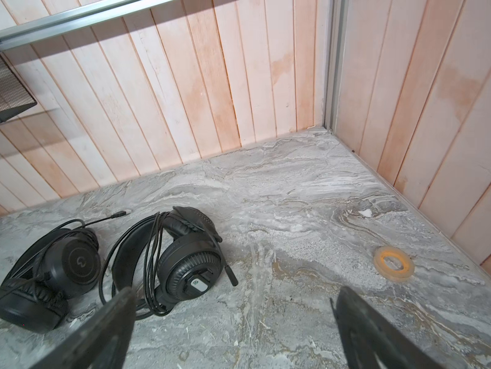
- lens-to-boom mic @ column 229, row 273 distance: 0.326 m.
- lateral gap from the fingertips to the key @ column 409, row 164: Key not visible.
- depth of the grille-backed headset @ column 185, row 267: 0.282 m.
